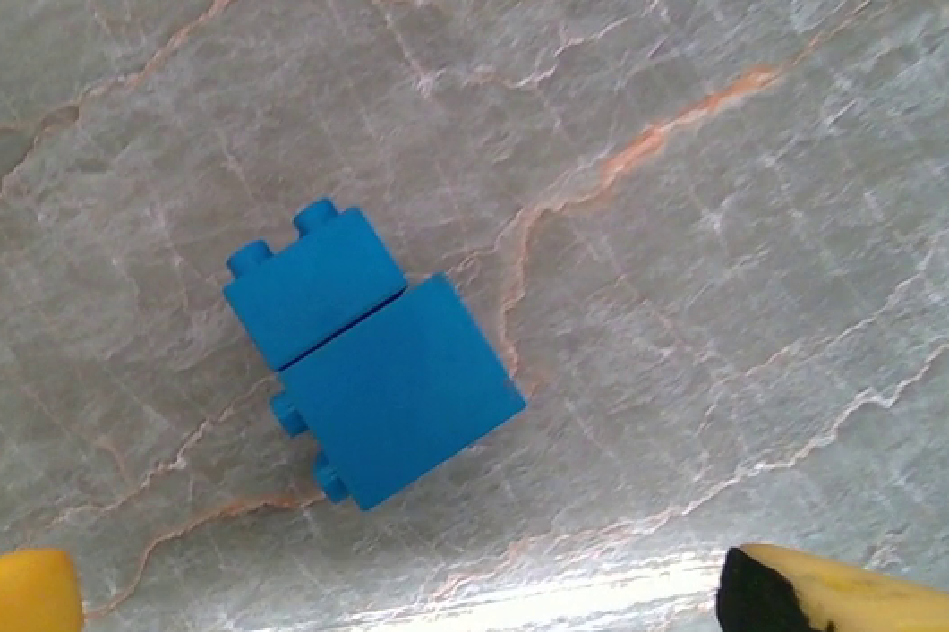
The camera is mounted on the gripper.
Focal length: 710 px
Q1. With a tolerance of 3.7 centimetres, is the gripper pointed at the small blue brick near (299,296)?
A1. Yep

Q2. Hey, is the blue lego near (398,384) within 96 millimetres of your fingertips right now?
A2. Yep

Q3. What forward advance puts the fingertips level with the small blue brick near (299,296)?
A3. 0.056 metres

